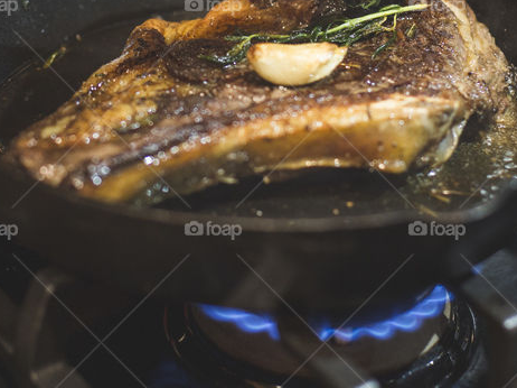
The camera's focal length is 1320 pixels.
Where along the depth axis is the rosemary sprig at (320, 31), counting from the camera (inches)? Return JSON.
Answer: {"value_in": 22}
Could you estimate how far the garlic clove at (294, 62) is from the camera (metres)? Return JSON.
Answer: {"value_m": 0.52}
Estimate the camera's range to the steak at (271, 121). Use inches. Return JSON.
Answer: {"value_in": 19}
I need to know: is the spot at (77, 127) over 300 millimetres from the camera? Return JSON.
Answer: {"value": true}
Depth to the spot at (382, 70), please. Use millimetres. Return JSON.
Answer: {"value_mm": 523}
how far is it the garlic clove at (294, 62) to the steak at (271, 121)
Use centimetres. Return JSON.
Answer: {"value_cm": 3}
